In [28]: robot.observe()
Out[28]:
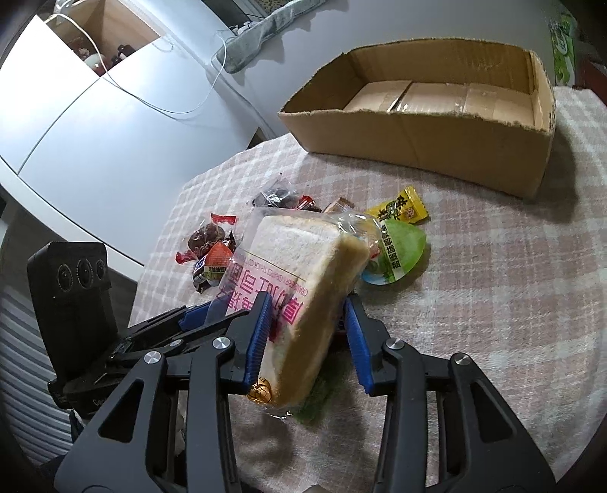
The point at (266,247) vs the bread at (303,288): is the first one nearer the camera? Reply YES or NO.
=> NO
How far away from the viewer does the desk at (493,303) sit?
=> 0.098m
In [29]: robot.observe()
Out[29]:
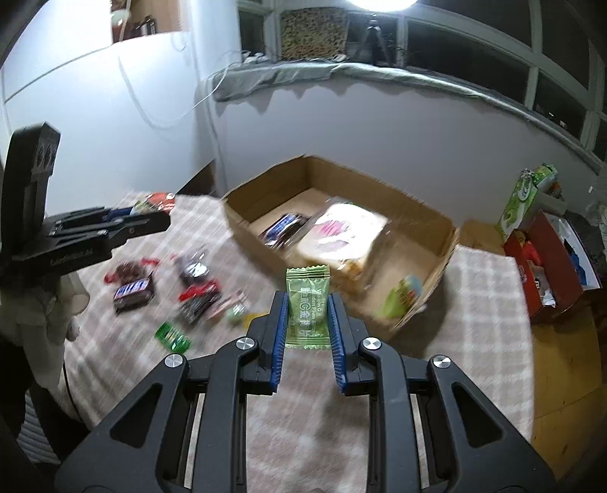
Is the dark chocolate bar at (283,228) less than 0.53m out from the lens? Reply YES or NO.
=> YES
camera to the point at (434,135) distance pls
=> 0.543m
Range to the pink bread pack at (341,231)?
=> 0.260m
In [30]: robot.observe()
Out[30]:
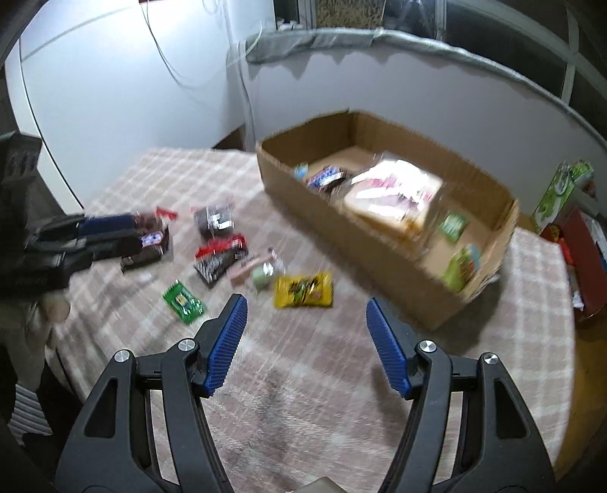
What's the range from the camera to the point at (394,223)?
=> 0.180m
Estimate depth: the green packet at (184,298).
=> 0.190m
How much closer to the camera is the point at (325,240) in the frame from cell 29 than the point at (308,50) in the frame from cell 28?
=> 0.249m
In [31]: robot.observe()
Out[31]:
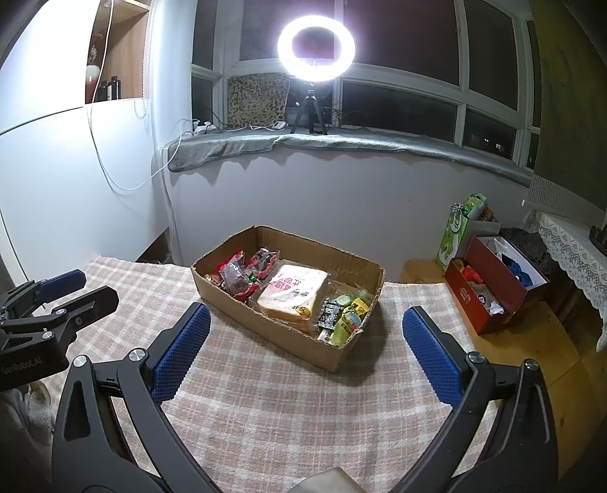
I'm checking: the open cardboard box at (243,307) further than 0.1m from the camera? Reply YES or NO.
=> YES
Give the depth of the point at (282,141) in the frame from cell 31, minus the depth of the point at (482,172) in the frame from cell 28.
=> 0.546m
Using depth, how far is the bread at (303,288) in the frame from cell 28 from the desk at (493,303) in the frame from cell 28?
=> 0.110m
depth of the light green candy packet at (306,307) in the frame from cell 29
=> 0.117m
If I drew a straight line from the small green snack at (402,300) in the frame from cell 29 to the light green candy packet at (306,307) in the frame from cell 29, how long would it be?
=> 0.139m
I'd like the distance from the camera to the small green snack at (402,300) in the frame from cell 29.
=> 0.214m
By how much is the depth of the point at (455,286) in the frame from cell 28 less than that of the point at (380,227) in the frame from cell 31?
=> 0.683m
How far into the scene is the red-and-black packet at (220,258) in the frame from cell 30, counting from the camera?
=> 0.211m
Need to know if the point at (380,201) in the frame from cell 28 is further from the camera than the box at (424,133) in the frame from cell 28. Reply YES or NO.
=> YES
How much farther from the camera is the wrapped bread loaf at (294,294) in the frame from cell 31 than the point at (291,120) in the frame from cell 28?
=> 0.104m
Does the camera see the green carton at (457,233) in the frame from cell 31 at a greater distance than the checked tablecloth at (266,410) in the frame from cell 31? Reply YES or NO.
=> YES
